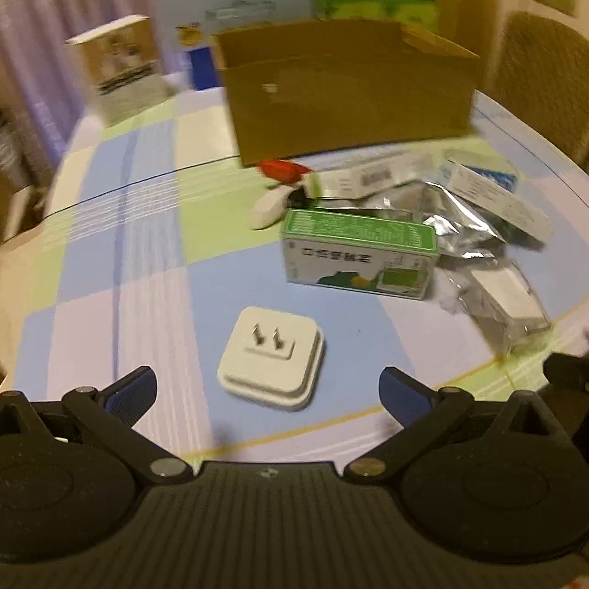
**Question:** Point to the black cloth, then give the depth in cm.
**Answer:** black cloth not found

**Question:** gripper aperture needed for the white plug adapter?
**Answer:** 6.5cm

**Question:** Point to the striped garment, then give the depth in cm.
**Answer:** not found

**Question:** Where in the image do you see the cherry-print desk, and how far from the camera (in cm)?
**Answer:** can't see any cherry-print desk

